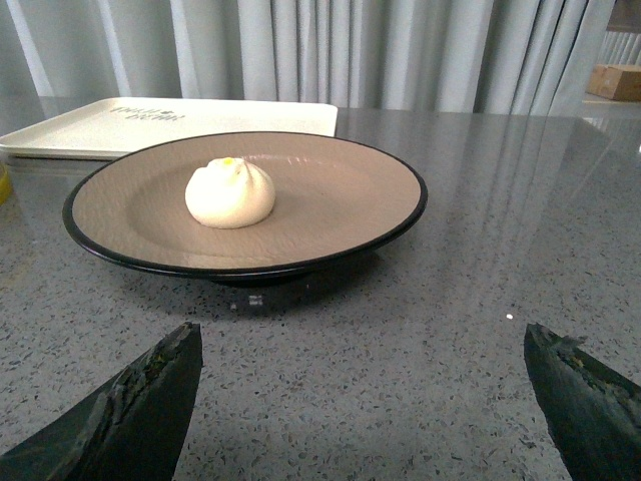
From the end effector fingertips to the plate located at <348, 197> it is 20.0 centimeters.
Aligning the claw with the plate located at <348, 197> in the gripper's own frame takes 1.1 centimeters to the right and 4.6 centimeters down.
